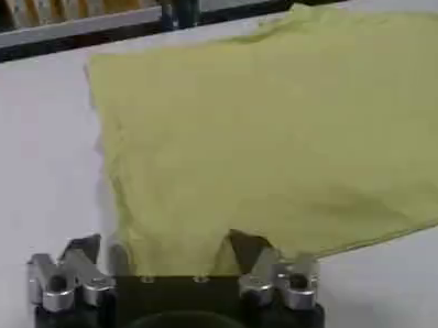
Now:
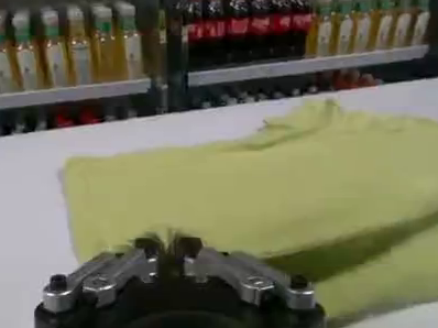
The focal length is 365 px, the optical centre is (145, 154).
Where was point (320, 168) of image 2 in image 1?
[302, 68]
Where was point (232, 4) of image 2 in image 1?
out of view
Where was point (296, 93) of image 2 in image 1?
hidden
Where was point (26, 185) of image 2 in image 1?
[42, 94]
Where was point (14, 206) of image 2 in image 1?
[33, 109]
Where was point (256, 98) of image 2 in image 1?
hidden
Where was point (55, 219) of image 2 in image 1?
[66, 116]
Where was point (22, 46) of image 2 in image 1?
out of view
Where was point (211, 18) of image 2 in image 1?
out of view
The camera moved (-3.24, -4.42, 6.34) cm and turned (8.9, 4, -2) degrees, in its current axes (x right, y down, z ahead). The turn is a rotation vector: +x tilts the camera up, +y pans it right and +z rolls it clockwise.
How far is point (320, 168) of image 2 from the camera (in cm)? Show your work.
In image 1: (302, 68)
Lens distortion: small
Corrected for the turn = (302, 68) rotated by (-8.9, -4, 2) degrees = (271, 132)
Shift in x = 271 - 320 = -49 px
Pixels from centre = 271 - 145 = 126 px
Depth = (focal length * move right - pixels from centre * move ahead) / shift = (365 * (-3.24) - 126 * 6.34) / (-49) = (-1182.6 - 798.84) / (-49) = -1981.44 / (-49) = 40.4 cm
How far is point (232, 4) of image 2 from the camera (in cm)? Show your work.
In image 1: out of view, so can't triangulate
Depth ~ 107.9 cm
